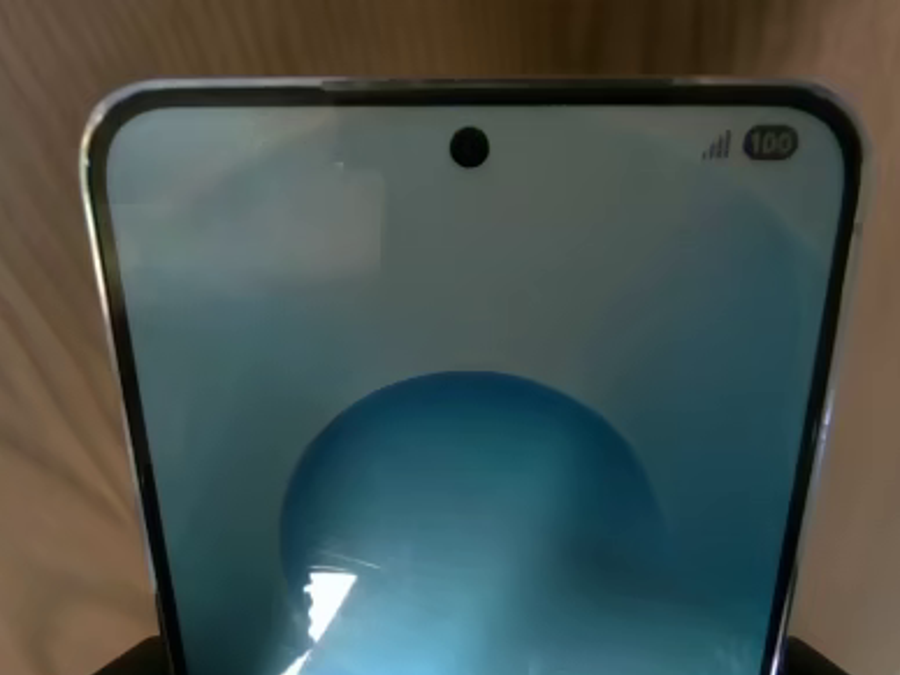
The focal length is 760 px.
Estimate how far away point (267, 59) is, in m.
0.18
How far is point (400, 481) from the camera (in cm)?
8.0
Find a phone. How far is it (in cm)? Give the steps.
Position in the image: (472, 291)
Edges: (133, 458), (815, 458)
Size in pixels = 815 - 133 = 682 px
Physical size ~ 7.1 cm
Distance from the camera = focal length * physical size / size in pixels = 760 * 7.1 / 682 = 7.9 cm
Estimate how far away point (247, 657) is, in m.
0.09
